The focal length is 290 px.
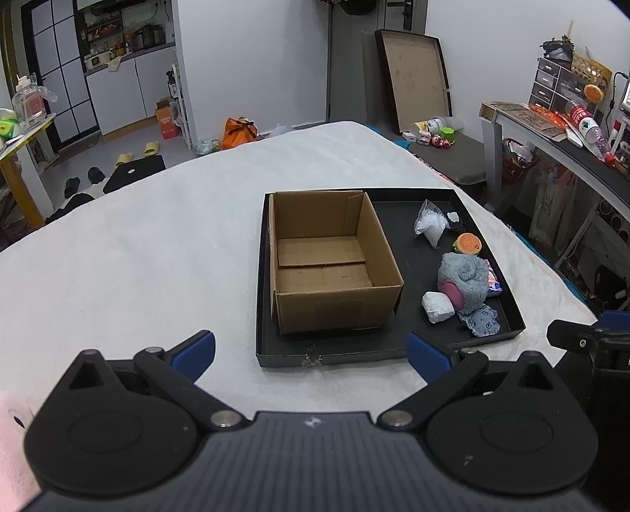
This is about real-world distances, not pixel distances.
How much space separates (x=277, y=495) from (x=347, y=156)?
2.572 feet

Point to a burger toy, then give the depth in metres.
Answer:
(467, 243), 0.483 metres

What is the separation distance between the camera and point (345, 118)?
174.4 cm

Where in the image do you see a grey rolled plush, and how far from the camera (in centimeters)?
(465,279), 39.5 centimeters

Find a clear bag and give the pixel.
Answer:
(431, 225)

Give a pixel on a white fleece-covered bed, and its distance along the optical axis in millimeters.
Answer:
[138,255], 507 millimeters

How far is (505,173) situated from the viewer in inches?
28.55

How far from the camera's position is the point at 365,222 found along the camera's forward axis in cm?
45.6

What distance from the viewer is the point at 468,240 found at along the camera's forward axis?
488 millimetres

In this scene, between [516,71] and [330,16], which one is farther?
[330,16]

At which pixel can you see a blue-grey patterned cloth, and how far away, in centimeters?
[483,321], 38.8 centimeters

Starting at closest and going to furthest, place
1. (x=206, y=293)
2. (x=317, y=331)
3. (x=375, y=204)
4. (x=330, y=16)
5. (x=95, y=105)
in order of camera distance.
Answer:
(x=317, y=331) → (x=206, y=293) → (x=375, y=204) → (x=330, y=16) → (x=95, y=105)

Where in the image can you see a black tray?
(338, 357)

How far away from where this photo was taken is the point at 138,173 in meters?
1.183

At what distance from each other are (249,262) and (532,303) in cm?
51.6

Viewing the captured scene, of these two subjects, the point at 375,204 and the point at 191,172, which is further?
the point at 191,172

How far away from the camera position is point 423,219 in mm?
506

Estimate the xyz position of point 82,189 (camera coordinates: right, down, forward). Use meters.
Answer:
(-1.612, -0.522, 1.574)

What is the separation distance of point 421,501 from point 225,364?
0.374m

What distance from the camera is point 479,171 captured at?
2.591 ft

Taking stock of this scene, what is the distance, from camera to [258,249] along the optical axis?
51.6 cm

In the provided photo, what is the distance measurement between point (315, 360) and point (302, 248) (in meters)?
0.200

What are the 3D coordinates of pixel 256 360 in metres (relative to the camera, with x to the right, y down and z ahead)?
(-0.073, 0.130, 0.378)
